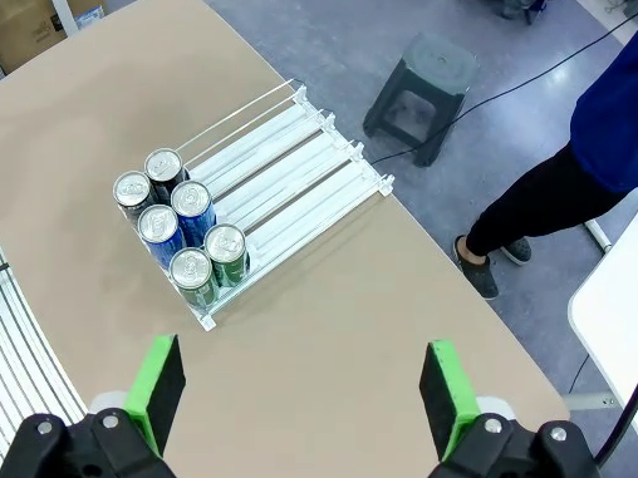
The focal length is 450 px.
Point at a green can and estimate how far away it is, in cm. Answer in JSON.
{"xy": [224, 244], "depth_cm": 54.8}
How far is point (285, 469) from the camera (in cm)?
57.5
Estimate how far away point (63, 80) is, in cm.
79.1
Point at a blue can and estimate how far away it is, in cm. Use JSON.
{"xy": [160, 231], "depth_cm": 54.5}
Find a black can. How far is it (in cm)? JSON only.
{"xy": [165, 171], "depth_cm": 59.3}
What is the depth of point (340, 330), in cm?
65.6
